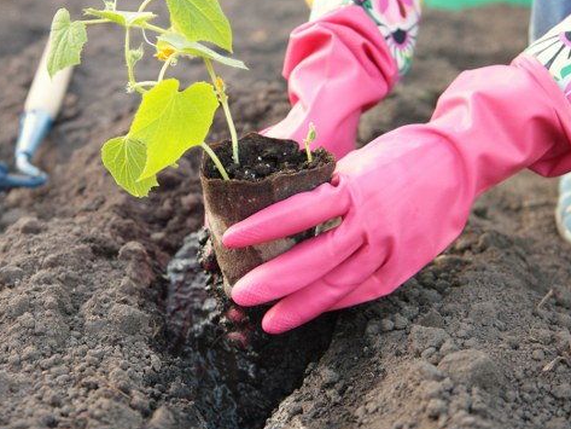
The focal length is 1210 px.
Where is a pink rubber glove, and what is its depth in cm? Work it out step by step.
Position in the image: (408, 195)
Endpoints: (242, 303), (560, 93)
Size in pixels = sqrt((560 - 242)^2 + (303 - 93)^2) = 381 px
Physical size: about 25.9 cm
Distance from the camera = focal length * physical size / size in pixels = 1210 * 25.9 / 381 = 82.3 cm
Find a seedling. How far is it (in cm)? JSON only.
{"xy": [191, 111], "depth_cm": 73.7}
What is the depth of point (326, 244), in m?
0.794
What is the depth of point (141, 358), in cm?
82.1
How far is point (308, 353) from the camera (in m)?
0.861
